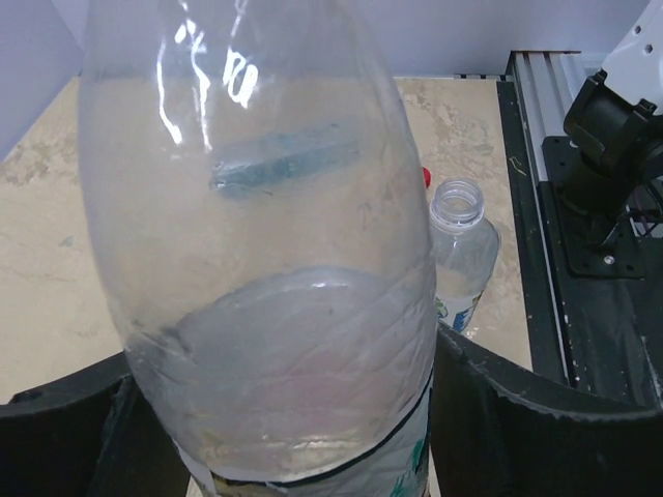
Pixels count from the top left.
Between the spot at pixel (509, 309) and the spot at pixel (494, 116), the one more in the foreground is the spot at pixel (509, 309).
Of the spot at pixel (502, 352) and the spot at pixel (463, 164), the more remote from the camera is the spot at pixel (463, 164).
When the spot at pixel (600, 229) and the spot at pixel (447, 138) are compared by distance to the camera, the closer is the spot at pixel (600, 229).
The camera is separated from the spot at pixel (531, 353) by 36.7 cm.
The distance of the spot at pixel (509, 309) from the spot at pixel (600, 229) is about 13.2 cm.
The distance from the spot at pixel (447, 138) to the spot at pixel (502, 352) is 29.1 cm.
